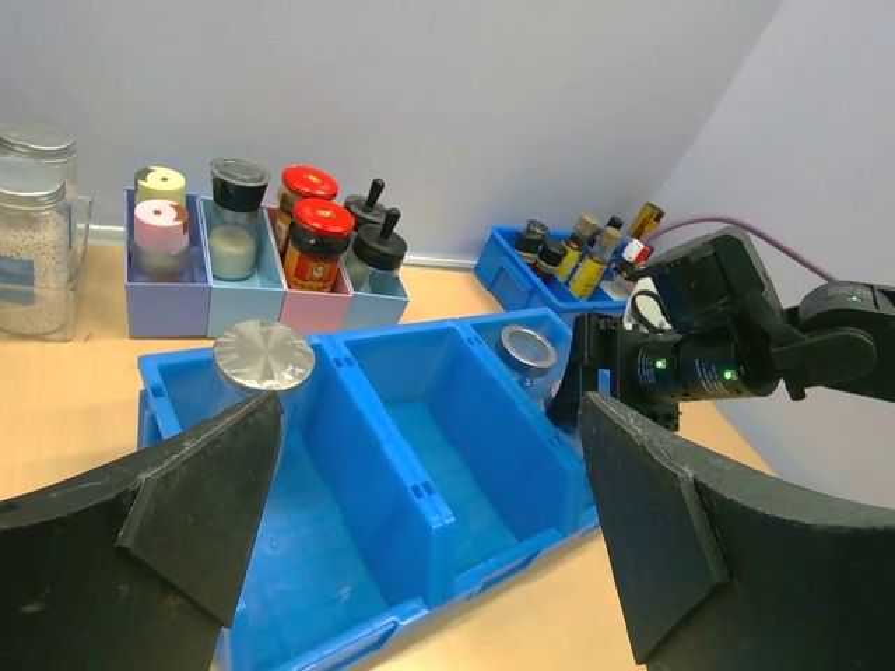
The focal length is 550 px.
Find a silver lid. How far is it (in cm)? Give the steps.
Pixel: (262, 355)
Edge pixels: (213, 355), (313, 355)
Apparent span = 313 - 213 = 100 px
True span ≈ 6.6 cm
Depth = focal length * true span / apparent span = 550 * 6.6 / 100 = 36.3 cm
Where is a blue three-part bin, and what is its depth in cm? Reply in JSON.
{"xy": [427, 481], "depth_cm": 40.5}
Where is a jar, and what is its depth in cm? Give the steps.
Pixel: (322, 222)
Edge pixels: (310, 290), (327, 201)
Apparent span = sqrt((327 - 310)^2 + (290 - 201)^2) = 91 px
True span ≈ 9.8 cm
Depth = focal length * true span / apparent span = 550 * 9.8 / 91 = 59.2 cm
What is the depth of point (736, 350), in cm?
37.1
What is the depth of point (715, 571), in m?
0.08
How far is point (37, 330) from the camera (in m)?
0.49
